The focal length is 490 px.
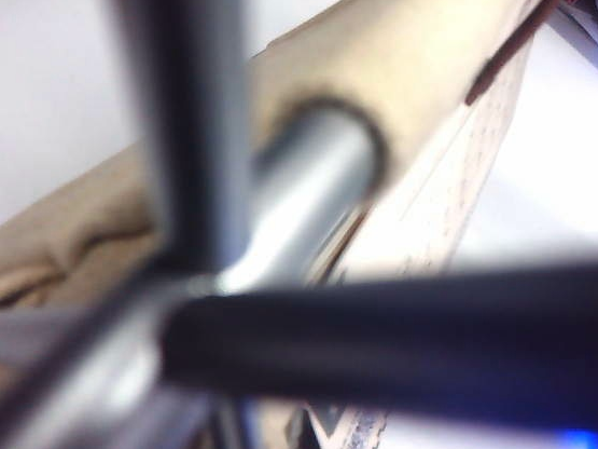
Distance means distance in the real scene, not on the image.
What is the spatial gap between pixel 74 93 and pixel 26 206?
5.6 centimetres

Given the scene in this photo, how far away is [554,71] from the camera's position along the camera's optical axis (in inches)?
16.15

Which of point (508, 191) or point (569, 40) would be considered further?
point (569, 40)

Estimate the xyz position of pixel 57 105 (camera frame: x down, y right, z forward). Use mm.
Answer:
(-46, -93, 194)

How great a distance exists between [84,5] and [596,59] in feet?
1.50

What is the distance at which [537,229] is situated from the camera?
292 mm

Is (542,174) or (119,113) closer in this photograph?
(119,113)

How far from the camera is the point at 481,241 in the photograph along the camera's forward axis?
0.871 feet

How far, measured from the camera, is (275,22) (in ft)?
0.91

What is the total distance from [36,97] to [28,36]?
1.26 inches

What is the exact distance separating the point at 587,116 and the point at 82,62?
380mm

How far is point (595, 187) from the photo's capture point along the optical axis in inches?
13.66

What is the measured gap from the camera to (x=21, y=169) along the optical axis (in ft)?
0.57

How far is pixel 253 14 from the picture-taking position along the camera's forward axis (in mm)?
272

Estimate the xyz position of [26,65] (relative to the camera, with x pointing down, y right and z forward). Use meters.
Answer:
(-0.062, -0.107, 0.197)

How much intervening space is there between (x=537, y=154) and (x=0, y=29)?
31.5 cm

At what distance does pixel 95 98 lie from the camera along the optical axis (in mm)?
203

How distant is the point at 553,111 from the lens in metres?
0.38

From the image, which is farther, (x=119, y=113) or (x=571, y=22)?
(x=571, y=22)

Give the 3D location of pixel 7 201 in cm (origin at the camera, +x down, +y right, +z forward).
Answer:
(-0.8, -9.7, 16.8)

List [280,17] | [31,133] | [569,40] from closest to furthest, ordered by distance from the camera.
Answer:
[31,133], [280,17], [569,40]

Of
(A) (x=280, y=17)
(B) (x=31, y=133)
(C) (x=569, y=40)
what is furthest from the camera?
(C) (x=569, y=40)

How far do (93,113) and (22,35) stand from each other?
4.4 centimetres
